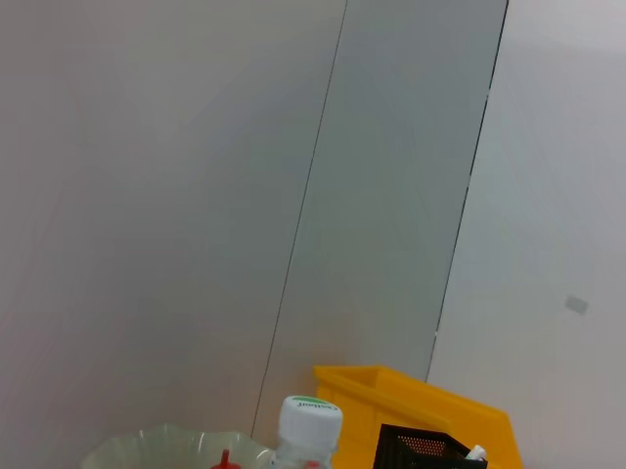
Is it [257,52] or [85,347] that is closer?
[85,347]

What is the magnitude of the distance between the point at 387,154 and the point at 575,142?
33.1 centimetres

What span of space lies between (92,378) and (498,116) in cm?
76.9

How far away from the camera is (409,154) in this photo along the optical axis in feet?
2.80

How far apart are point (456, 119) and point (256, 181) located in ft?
1.47

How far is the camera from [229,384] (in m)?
0.64

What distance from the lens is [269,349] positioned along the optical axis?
0.69 m

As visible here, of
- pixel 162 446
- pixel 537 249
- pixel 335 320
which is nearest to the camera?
pixel 162 446

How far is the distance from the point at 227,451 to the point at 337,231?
1.105 ft

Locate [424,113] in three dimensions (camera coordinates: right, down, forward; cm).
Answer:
(17.3, -17.9, 86.7)

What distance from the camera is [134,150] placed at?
51.2 cm

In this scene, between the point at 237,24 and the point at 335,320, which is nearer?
the point at 237,24

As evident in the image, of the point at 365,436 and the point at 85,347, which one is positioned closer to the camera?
the point at 85,347

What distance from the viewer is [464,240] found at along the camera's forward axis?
3.300 ft

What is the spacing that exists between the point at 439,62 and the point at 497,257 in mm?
328

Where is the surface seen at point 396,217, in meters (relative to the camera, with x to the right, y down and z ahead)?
(0.131, -0.028, 0.853)

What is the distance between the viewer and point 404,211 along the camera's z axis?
0.86 meters

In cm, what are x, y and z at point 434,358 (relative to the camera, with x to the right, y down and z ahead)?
(21.8, 20.6, 101.0)

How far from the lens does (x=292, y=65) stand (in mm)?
643

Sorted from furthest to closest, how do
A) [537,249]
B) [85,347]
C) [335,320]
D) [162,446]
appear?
1. [537,249]
2. [335,320]
3. [162,446]
4. [85,347]

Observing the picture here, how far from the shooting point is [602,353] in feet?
2.90

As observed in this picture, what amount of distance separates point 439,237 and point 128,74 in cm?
60.6

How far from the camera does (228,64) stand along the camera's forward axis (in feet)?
1.89
